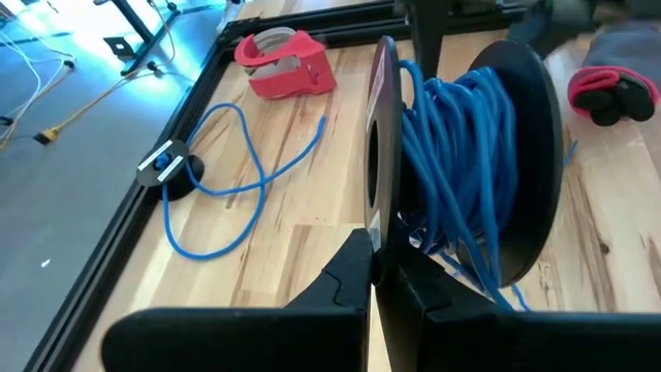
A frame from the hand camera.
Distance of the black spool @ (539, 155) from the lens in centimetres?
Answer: 9.7 centimetres
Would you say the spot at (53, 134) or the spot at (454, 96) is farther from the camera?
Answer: the spot at (53, 134)
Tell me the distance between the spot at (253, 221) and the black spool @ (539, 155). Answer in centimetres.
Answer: 29.4 centimetres
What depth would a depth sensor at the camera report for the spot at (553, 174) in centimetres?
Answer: 9.3 centimetres
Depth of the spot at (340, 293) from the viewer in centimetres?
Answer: 6.4 centimetres
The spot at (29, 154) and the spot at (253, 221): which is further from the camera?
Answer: the spot at (29, 154)
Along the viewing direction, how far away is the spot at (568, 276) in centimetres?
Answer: 24.8 centimetres
